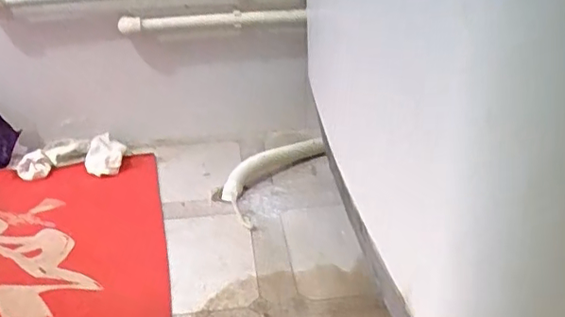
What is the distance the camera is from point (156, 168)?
47.45 inches

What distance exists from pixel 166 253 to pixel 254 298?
185 mm

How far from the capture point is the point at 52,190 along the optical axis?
3.768 feet

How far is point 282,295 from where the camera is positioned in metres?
0.82

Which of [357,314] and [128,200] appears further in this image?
[128,200]

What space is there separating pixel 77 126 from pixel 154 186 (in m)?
0.31

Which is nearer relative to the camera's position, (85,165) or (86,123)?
(85,165)

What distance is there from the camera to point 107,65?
1.26 metres

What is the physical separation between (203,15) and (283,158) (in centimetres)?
37.2

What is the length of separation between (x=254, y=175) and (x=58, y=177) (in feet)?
1.33

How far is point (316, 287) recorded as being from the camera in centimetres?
85.0

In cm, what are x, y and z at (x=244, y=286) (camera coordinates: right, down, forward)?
(-5.7, 19.2, 84.8)

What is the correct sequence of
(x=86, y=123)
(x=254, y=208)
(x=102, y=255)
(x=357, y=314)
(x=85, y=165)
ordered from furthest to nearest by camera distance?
(x=86, y=123) → (x=85, y=165) → (x=254, y=208) → (x=102, y=255) → (x=357, y=314)

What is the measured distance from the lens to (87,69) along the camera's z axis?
1.27 metres

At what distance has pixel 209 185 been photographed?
1128mm

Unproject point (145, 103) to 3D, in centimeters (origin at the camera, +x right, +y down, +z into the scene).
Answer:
(-30.9, -12.5, 128.2)

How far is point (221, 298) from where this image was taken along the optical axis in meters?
0.83

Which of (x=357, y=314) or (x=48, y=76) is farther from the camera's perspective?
(x=48, y=76)

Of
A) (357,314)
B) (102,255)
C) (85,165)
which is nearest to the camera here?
(357,314)

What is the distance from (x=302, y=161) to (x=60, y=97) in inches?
22.97

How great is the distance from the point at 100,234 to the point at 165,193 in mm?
160

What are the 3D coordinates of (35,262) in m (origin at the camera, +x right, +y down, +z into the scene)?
(-0.334, 0.141, 0.767)

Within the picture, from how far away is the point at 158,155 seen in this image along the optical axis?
124.3cm
